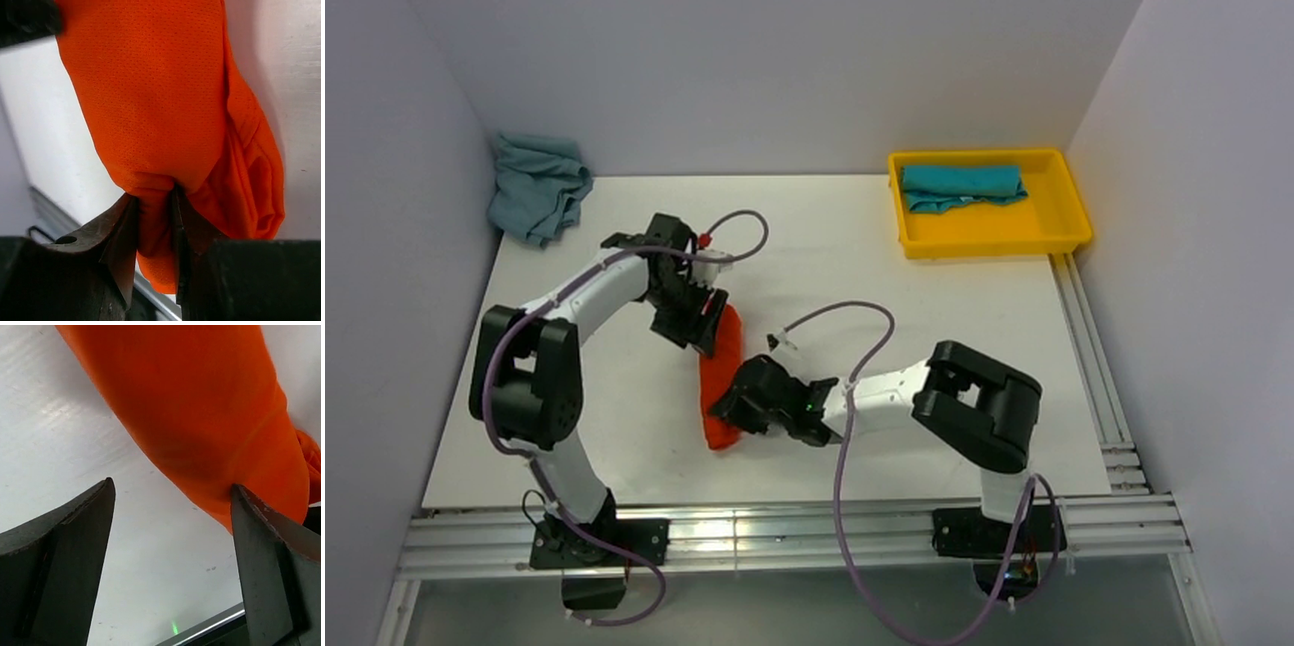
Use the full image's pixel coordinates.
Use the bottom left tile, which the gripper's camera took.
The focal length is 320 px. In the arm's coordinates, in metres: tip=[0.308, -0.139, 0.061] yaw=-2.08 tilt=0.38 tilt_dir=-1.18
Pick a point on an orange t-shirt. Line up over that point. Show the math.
Orange t-shirt: pixel (186, 392)
Spot straight below the gripper: (168, 476)
Offset right in the picture ≈ 0.010 m
Offset up in the picture ≈ 0.042 m
Picture right, in the arm's axes = (cos(yaw), sin(yaw)) = (cos(-2.08), sin(-2.08)) = (-0.487, -0.873)
Picture up, in the arm's axes = (-sin(yaw), cos(yaw)) = (0.873, -0.487)
Move = offset right · picture right + offset up · picture up = 0.010 · (-0.487, -0.873) + 0.042 · (0.873, -0.487) = (0.032, -0.029) m
New position = tip + move = (0.308, -0.139) + (0.032, -0.029) = (0.340, -0.168) m
Length of the move = √(0.032² + (-0.029)²) = 0.043 m
Lined up already (within 0.02 m)? 0.043 ≥ 0.02, so no
